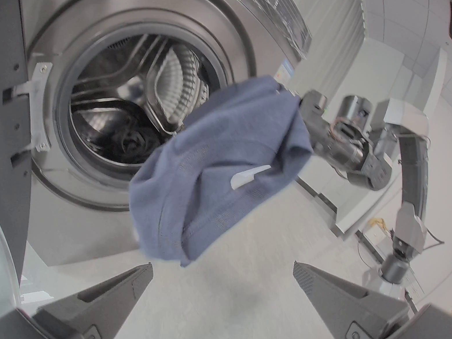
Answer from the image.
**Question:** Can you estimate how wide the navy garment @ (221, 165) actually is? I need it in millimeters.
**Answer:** The true width of the navy garment @ (221, 165) is 100 mm.

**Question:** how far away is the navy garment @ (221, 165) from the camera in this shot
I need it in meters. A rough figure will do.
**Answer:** The range from the camera to the navy garment @ (221, 165) is 0.15 m.

